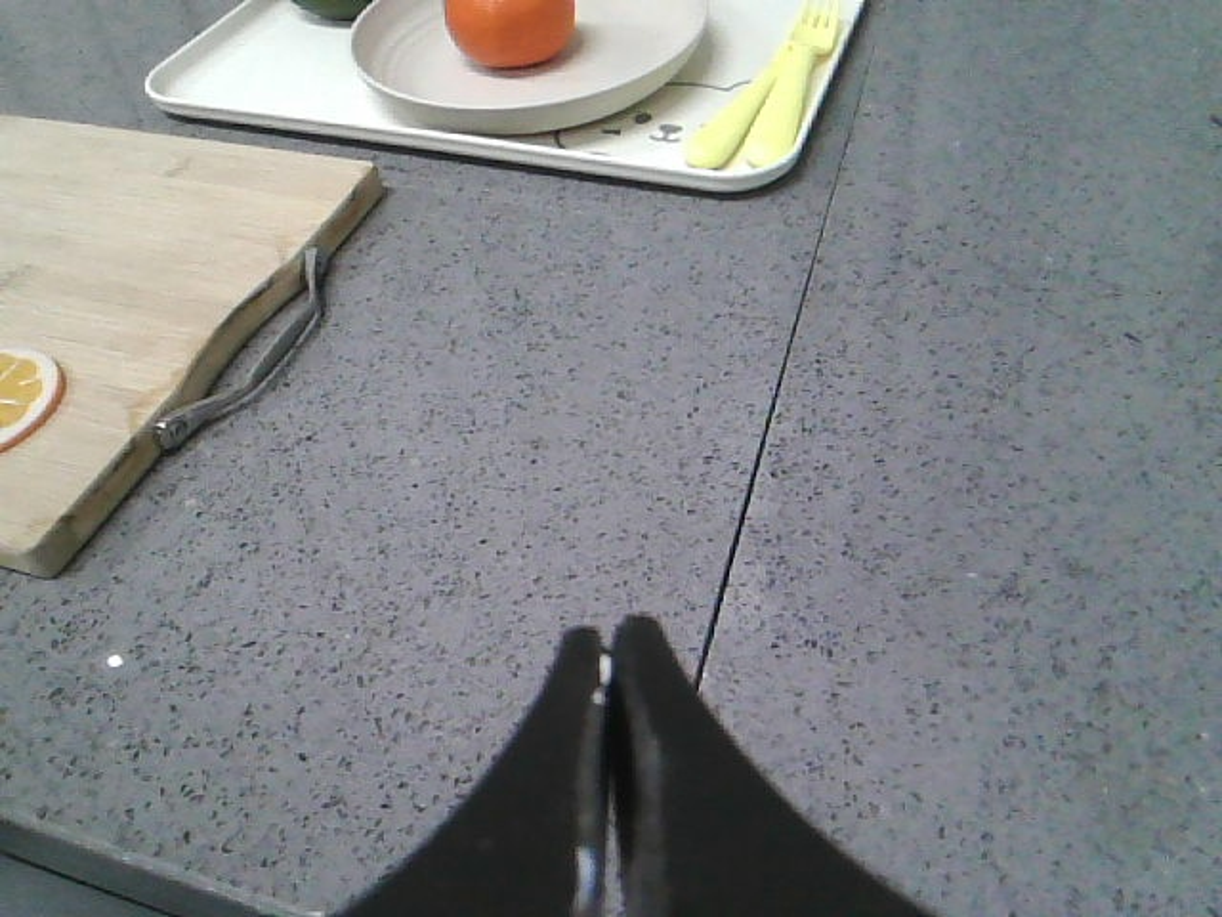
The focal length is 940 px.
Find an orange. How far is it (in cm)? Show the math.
Location: (499, 33)
Edge pixels: (451, 34), (571, 34)
Apparent size = 571 - 451 = 120 px
Real size: about 6.6 cm
Depth = focal length * real size / apparent size = 940 * 6.6 / 120 = 51.7 cm
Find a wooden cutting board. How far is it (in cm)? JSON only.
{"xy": [149, 247], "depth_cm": 42.5}
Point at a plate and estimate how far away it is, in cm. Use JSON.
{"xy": [631, 46], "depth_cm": 55.5}
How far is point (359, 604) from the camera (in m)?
0.306
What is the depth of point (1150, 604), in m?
0.286
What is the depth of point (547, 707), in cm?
9.1
